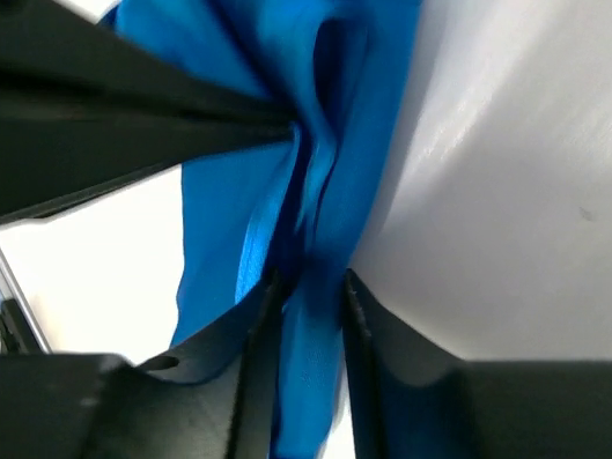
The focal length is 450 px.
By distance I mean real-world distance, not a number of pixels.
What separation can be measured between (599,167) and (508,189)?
0.066 feet

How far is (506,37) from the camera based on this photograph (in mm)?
102

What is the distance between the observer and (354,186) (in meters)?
0.13

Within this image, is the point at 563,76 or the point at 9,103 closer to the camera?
the point at 9,103

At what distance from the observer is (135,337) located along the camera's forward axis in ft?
0.90

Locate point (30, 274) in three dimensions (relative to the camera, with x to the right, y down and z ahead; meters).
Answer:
(-0.238, 0.039, 0.396)

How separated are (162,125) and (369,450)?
7.4 centimetres

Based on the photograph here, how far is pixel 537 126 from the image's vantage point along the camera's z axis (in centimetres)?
10.2

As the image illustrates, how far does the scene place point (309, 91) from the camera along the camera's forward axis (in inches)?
4.54

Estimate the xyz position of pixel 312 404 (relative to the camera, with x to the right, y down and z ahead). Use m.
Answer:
(0.002, 0.058, 0.152)

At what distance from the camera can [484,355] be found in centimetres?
12.2

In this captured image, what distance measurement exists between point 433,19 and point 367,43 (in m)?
0.02

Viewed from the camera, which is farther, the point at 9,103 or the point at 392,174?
the point at 392,174

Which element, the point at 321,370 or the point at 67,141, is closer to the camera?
the point at 67,141

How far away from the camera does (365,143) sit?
0.12 metres

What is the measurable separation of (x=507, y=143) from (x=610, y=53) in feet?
0.09

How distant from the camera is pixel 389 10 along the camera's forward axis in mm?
112

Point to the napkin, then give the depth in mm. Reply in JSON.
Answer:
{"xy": [281, 37], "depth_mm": 114}
